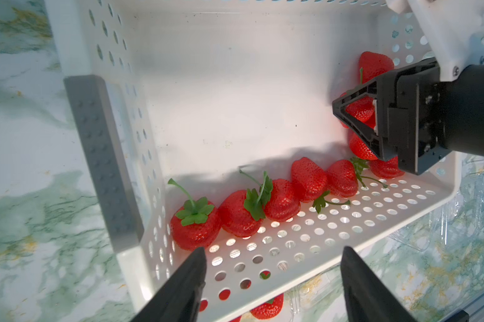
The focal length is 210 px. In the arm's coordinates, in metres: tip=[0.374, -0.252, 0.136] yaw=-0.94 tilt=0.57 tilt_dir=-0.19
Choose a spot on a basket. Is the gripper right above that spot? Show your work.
Basket: pixel (316, 233)
Going straight down, the gripper lands at: (216, 186)
Gap right in the picture ≈ 0.077 m
Gap up in the picture ≈ -0.037 m
Picture right, in the arm's axes = (cos(yaw), sin(yaw)) = (cos(-0.94), sin(-0.94)) = (0.590, -0.808)
Picture up, in the arm's axes = (-sin(yaw), cos(yaw)) = (0.808, 0.590)
Move = gap right * picture right + gap up * picture up = 0.077 * (0.590, -0.808) + (-0.037) * (0.808, 0.590) = (0.016, -0.084) m
Goal = tip + move = (0.374, -0.252) + (0.016, -0.084) = (0.390, -0.336) m
Distance to move = sqrt(0.016^2 + (-0.084)^2) = 0.086 m
Lined up (within 0.02 m)? 0.086 >= 0.02, so no
